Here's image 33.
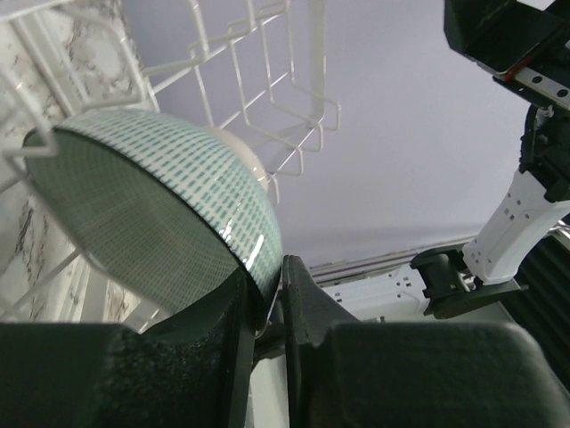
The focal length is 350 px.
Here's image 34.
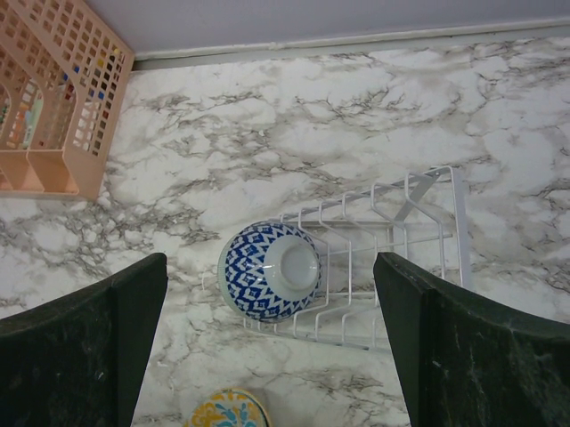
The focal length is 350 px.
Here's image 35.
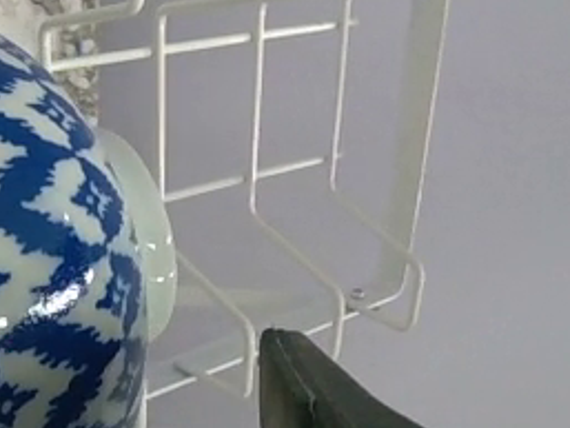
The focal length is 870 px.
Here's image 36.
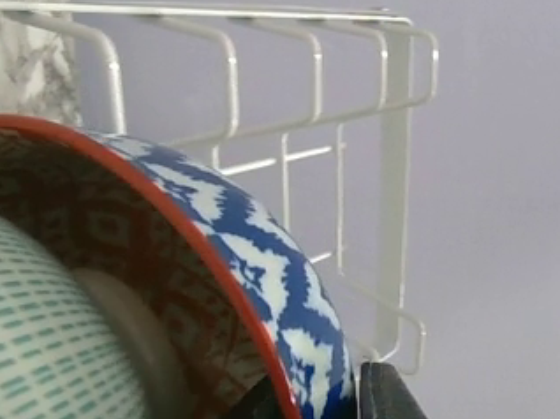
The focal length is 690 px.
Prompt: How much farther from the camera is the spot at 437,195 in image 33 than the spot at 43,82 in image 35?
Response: 704 millimeters.

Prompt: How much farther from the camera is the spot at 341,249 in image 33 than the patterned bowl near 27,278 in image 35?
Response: 807 millimeters.

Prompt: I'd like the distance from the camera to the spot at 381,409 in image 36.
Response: Around 107 millimeters.

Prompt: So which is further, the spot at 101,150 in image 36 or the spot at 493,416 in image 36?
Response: The spot at 493,416 in image 36.

